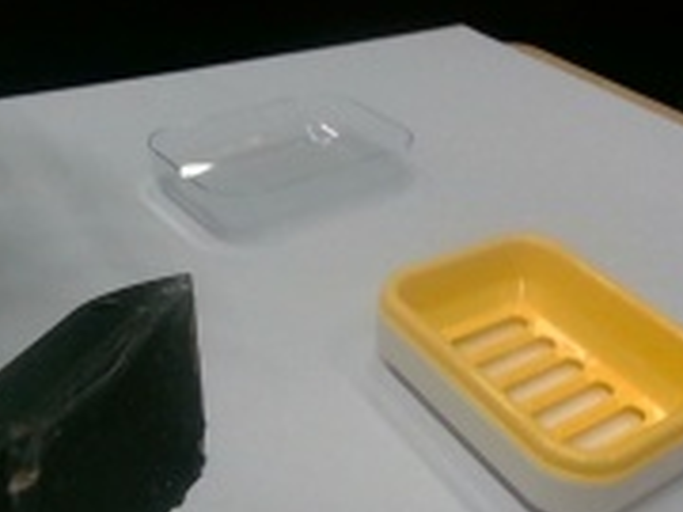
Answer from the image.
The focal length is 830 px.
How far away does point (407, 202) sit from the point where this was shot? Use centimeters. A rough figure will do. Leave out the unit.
47

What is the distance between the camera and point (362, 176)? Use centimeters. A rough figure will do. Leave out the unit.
49

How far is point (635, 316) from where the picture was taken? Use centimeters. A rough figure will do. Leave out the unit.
33

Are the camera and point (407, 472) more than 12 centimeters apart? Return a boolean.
True

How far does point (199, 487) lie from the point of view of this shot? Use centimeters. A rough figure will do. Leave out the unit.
30

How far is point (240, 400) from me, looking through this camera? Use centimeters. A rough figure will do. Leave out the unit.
33

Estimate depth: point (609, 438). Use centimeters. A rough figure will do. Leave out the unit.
30

